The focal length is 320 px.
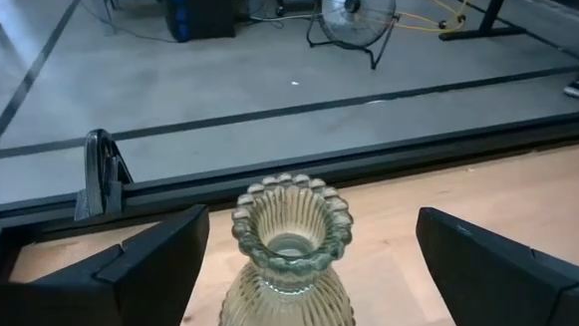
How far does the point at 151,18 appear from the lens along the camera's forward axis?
102.84 inches

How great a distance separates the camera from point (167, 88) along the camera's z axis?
1.86 m

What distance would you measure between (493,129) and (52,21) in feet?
10.73

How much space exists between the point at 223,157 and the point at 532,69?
6.877 feet

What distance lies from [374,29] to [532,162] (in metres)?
1.96

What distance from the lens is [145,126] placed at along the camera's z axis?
1603mm

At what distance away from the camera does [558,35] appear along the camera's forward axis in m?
2.55

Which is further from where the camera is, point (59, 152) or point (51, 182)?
point (59, 152)

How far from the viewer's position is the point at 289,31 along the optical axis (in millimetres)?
2483

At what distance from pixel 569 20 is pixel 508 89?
154.2 cm

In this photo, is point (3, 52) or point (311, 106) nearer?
point (311, 106)

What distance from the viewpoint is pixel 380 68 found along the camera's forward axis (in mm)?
2093

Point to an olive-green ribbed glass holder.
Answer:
(289, 241)

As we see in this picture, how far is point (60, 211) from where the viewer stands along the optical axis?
185mm

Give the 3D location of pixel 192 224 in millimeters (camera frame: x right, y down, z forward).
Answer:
(-27, 17, 90)

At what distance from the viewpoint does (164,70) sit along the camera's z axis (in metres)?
2.02

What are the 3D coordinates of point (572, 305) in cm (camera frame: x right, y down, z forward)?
(4.9, 2.5, 5.7)

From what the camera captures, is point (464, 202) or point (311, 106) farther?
point (311, 106)
